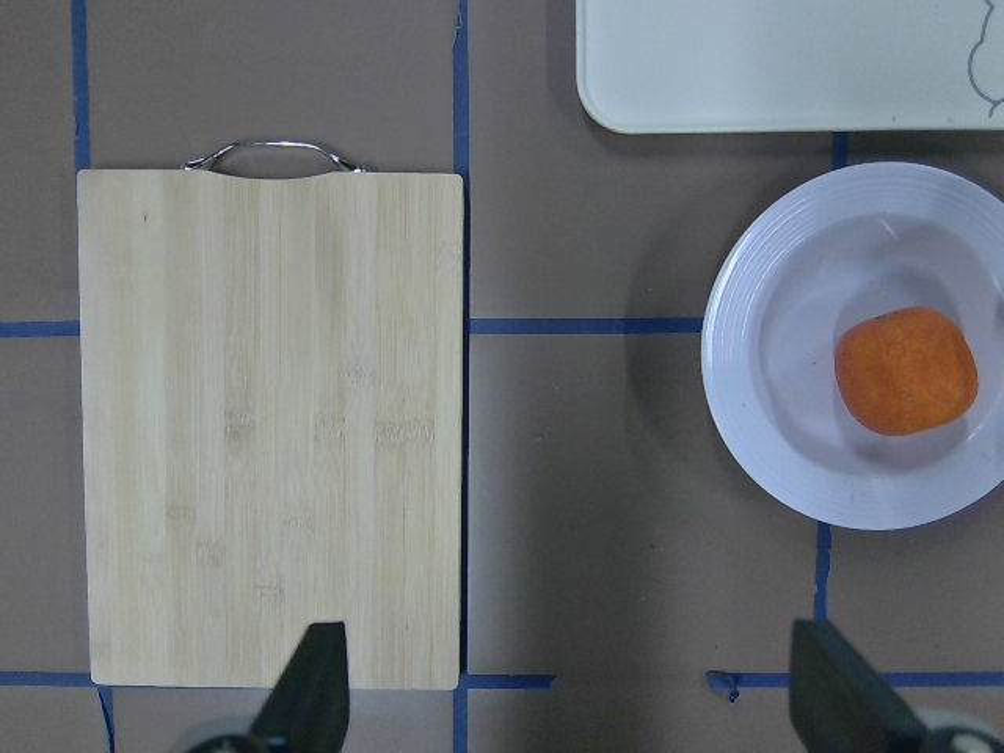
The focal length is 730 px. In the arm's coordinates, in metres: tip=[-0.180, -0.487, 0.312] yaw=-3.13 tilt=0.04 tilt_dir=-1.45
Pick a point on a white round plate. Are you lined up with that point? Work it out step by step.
White round plate: at (866, 242)
Where the gripper would land: (527, 433)
Gap right in the image ≈ 0.209 m
Gap up in the image ≈ 0.119 m
Image right, in the arm's axes = (cos(yaw), sin(yaw)) = (cos(-3.13), sin(-3.13)) = (-1.000, -0.012)
Image up, in the arm's axes = (-sin(yaw), cos(yaw)) = (0.012, -1.000)
Move = gap right × image right + gap up × image up = 0.209 × (-1.000, -0.012) + 0.119 × (0.012, -1.000) = (-0.208, -0.122) m
Target = tip + move = (-0.180, -0.487) + (-0.208, -0.122) = (-0.388, -0.609) m
Length of the move = √((-0.208)² + (-0.122)²) = 0.241 m
Lined up (within 0.02 m)? 0.241 ≥ 0.02, so no
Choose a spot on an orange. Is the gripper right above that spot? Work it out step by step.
Orange: at (907, 380)
Where the gripper would land: (527, 433)
Gap right in the image ≈ 0.208 m
Gap up in the image ≈ 0.038 m
Image right, in the arm's axes = (cos(yaw), sin(yaw)) = (cos(-3.13), sin(-3.13)) = (-1.000, -0.012)
Image up, in the arm's axes = (-sin(yaw), cos(yaw)) = (0.012, -1.000)
Move = gap right × image right + gap up × image up = 0.208 × (-1.000, -0.012) + 0.038 × (0.012, -1.000) = (-0.208, -0.040) m
Target = tip + move = (-0.180, -0.487) + (-0.208, -0.040) = (-0.388, -0.527) m
Length of the move = √((-0.208)² + (-0.040)²) = 0.212 m
Lined up (within 0.02 m)? 0.212 ≥ 0.02, so no
